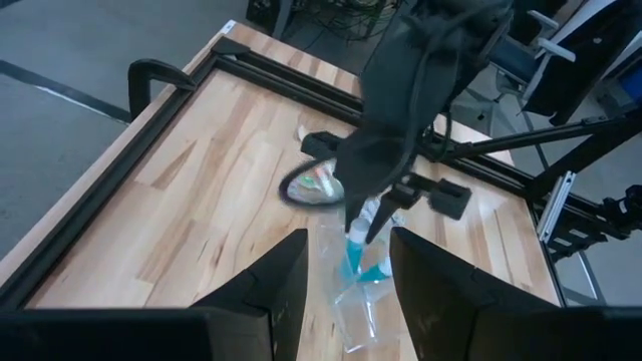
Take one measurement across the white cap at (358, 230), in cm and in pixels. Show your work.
Physical size ≈ 3.0 cm
Edges: (354, 242), (363, 217)
Size in the image = √((363 − 354)² + (242 − 217)²) = 27 px
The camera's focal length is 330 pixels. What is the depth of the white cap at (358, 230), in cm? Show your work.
Distance from the camera = focal length × physical size / size in the image = 330 × 3.0 / 27 = 36.7 cm
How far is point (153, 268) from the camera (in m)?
0.36
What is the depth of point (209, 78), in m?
0.59
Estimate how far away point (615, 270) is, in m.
2.06
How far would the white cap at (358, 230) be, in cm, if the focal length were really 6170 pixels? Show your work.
Distance from the camera = focal length × physical size / size in the image = 6170 × 3.0 / 27 = 685.6 cm
